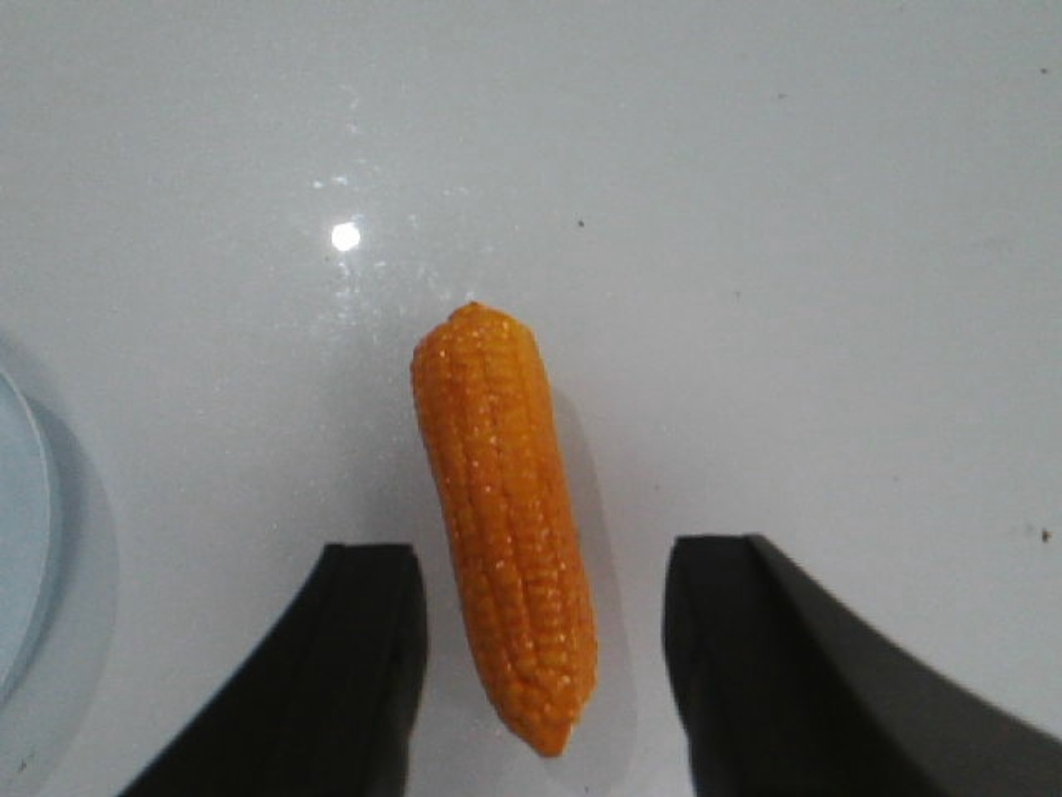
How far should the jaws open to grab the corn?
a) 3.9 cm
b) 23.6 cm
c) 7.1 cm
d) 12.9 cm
a
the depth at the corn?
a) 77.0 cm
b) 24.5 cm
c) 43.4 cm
b
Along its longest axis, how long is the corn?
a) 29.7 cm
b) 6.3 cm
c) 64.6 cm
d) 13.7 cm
d
